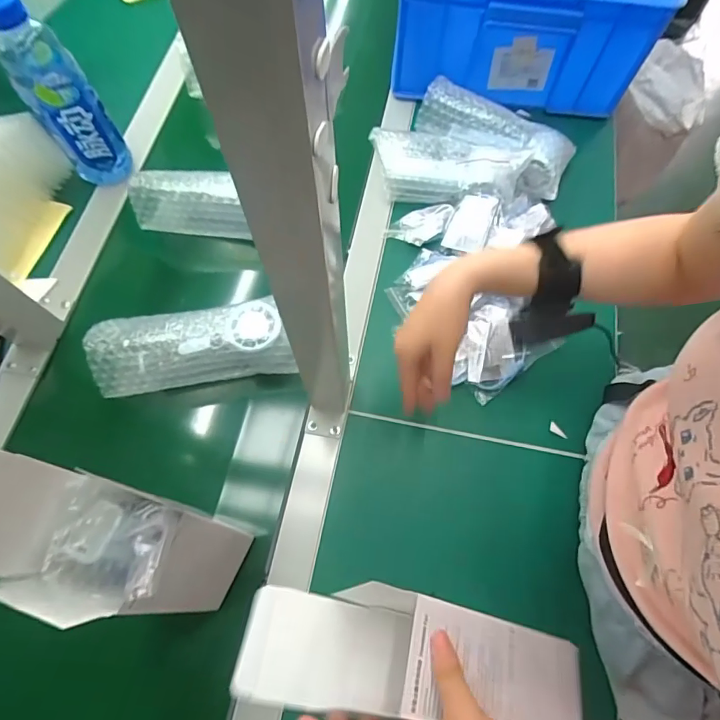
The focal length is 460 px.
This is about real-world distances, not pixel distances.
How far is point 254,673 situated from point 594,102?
31.76 inches

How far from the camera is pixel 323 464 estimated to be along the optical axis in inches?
19.98

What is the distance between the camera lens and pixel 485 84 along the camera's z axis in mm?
688

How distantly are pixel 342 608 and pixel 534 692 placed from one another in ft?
0.490

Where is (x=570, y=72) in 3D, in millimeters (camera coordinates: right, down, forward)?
(295, -399, 639)

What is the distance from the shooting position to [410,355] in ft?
1.335

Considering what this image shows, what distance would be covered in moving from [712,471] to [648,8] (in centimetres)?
62.3

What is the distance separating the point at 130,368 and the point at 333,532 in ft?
0.882

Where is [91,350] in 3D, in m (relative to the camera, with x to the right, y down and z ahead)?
(-0.259, -0.008, 0.459)

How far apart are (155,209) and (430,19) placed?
417 mm

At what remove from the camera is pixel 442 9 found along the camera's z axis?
1.870 feet

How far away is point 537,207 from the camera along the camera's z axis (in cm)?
60.1

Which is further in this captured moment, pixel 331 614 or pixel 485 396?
pixel 485 396

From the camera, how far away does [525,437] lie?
1.653 ft

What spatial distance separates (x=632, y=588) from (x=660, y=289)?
23.2cm

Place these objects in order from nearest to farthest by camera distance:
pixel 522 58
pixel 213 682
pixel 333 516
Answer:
pixel 333 516, pixel 522 58, pixel 213 682

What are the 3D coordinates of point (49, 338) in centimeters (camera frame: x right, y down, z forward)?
(-34.4, -2.3, 53.0)

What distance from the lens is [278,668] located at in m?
0.325

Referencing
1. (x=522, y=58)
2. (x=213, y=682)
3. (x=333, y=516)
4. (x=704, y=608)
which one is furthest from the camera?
(x=213, y=682)

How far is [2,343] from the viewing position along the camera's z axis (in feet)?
1.739

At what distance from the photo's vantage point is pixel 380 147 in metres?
0.585

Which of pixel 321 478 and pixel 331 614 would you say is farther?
pixel 321 478

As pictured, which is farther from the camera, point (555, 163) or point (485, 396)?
point (555, 163)
